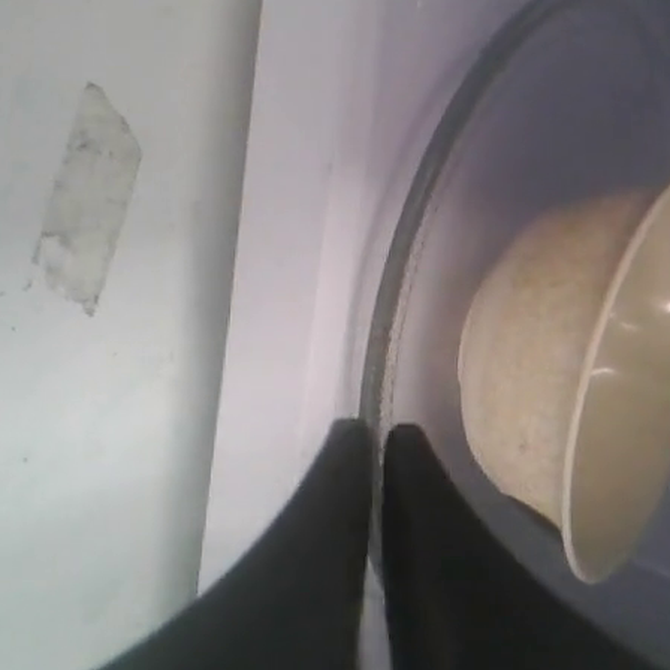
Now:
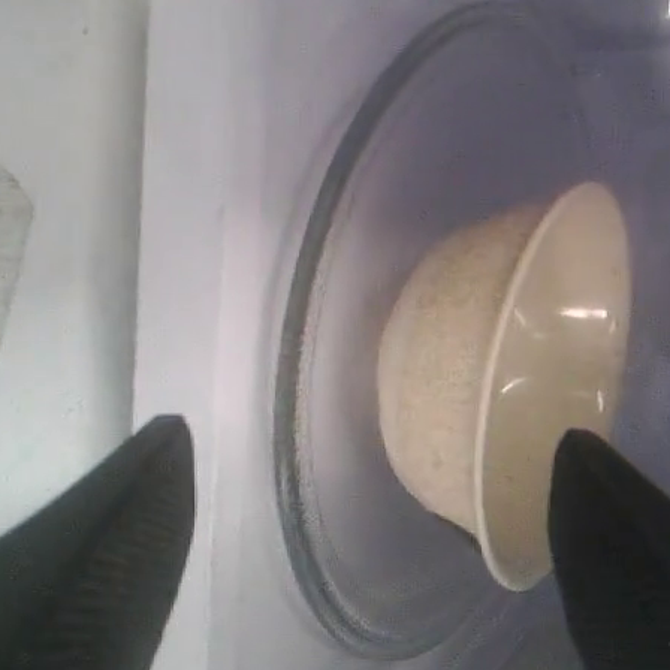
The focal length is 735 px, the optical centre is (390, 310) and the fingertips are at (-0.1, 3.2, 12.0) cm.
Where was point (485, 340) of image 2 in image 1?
[585, 326]
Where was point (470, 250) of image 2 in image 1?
[571, 231]
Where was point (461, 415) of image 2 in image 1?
[553, 400]
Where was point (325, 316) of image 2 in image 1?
[416, 288]
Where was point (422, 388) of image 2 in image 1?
[512, 369]
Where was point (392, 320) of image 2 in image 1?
[481, 297]
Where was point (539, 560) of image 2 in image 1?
[610, 556]
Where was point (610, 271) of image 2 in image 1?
out of view
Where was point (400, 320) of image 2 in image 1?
[491, 298]
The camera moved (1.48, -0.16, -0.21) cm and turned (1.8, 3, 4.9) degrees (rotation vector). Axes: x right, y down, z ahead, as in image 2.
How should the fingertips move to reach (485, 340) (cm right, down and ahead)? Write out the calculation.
In image 1: (585, 326)
Lens distortion: small
Corrected for the turn = (585, 326) rotated by (-1.8, -3, -4.9) degrees = (546, 334)
Parallax in x = 546 − 485 = 61 px
Pixels from centre = 546 − 390 = 156 px
Depth = (focal length × move right − pixels from centre × move ahead) / parallax = (735 × 1.48 − 156 × (-0.21)) / 61 = (1087.8 − (-32.76)) / 61 = 1120.56 / 61 = 18.4 cm
Right of the camera = (x − centre x) × depth / focal length = (485 − 390) × 18.4 / 735 = 2.4 cm
Down from the camera = (y − centre y) × depth / focal length = (340 − 310) × 18.4 / 735 = 0.8 cm
Offset = (right, down, depth) − fingertips = (2.4, 0.8, 18.4) − (-0.1, 3.2, 12.0) = (2.5, -2.4, 6.4) cm
Between the fingers? no
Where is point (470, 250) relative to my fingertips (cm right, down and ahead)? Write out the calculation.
In image 1: (571, 231)
Lens distortion: small
Corrected for the turn = (571, 231) rotated by (-1.8, -3, -4.9) degrees = (524, 242)
Parallax in x = 524 − 470 = 54 px
Pixels from centre = 524 − 390 = 134 px
Depth = (focal length × move right − pixels from centre × move ahead) / parallax = (735 × 1.48 − 134 × (-0.21)) / 54 = (1087.8 − (-28.14)) / 54 = 1115.94 / 54 = 20.7 cm
Right of the camera = (x − centre x) × depth / focal length = (470 − 390) × 20.7 / 735 = 2.3 cm
Down from the camera = (y − centre y) × depth / focal length = (250 − 310) × 20.7 / 735 = -1.7 cm
Offset = (right, down, depth) − fingertips = (2.3, -1.7, 20.7) − (-0.1, 3.2, 12.0) = (2.4, -4.9, 8.7) cm
Between the fingers? no
